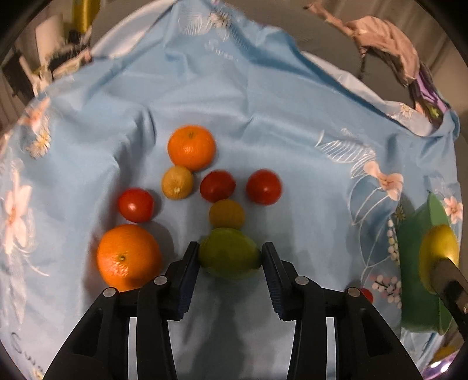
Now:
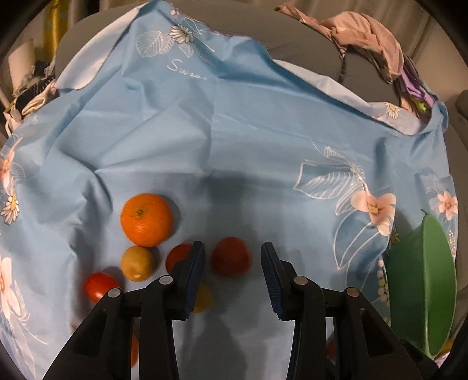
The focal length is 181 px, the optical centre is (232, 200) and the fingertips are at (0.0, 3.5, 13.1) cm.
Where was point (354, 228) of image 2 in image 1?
[366, 189]
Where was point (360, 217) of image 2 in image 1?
[372, 180]
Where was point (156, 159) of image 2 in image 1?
[203, 103]
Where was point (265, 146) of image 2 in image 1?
[292, 114]
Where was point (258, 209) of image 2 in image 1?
[285, 157]
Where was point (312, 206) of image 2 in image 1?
[330, 166]
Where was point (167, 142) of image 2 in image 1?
[211, 94]
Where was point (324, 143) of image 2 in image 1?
[341, 124]
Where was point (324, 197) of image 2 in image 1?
[340, 161]
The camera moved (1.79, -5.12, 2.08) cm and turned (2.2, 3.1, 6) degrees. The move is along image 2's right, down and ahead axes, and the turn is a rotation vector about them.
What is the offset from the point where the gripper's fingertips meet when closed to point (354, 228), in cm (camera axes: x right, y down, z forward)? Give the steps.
In image 1: (366, 189)
Lens distortion: too large to triangulate
Estimated depth: about 15.7 cm
Right of the camera: about 12.7 cm
Down from the camera: about 3.0 cm
Offset = (right, down, depth) - fingertips = (12.7, 3.0, 15.7) - (0.0, 3.5, 13.1) = (12.7, -0.5, 2.6) cm
Between the fingers? no
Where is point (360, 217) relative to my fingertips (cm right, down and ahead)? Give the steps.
In image 1: (372, 180)
Lens distortion: too large to triangulate
Estimated depth: about 15.7 cm
Right of the camera: about 13.6 cm
Down from the camera: about 1.8 cm
Offset = (right, down, depth) - fingertips = (13.6, 1.8, 15.7) - (0.0, 3.5, 13.1) = (13.6, -1.7, 2.6) cm
Between the fingers? no
